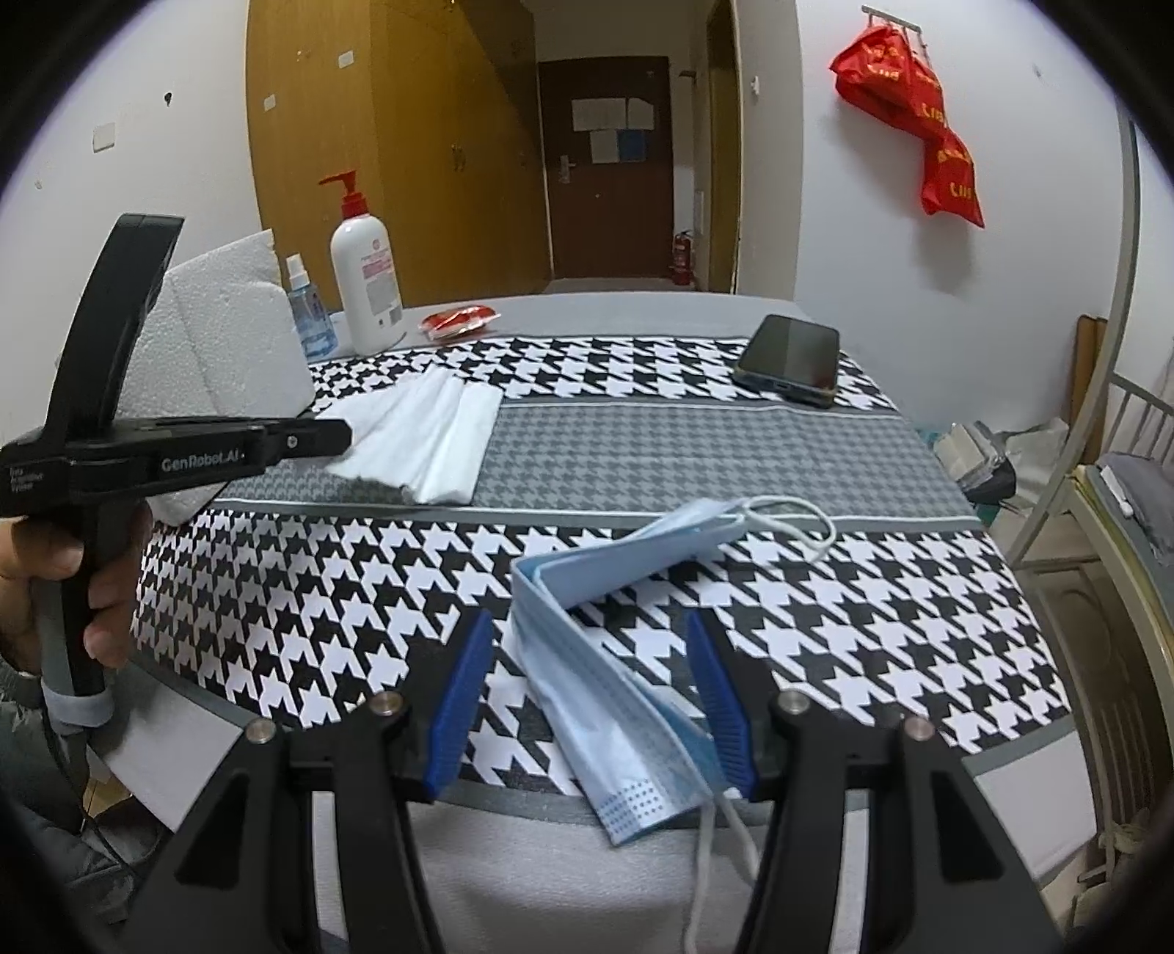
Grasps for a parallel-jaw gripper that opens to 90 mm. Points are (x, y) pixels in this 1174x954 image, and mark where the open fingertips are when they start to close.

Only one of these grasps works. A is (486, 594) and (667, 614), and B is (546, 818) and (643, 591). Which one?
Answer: A

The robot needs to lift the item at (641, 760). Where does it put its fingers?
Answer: [[484, 648], [736, 733]]

